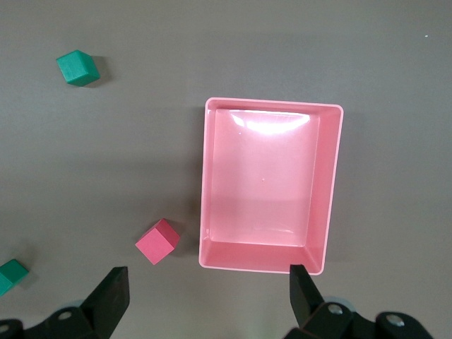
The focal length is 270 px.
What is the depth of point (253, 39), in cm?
54.7
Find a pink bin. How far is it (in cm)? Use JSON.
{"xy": [269, 166], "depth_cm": 58.8}
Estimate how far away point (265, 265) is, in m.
0.542
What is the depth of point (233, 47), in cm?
55.1
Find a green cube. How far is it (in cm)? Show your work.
Pixel: (78, 66)
Edge pixels: (63, 75), (93, 61)
Apparent size = √((93 − 63)² + (75 − 61)²) = 33 px
Real size ≈ 6.3 cm
Distance = focal length × real size / apparent size = 270 × 6.3 / 33 = 51.5 cm
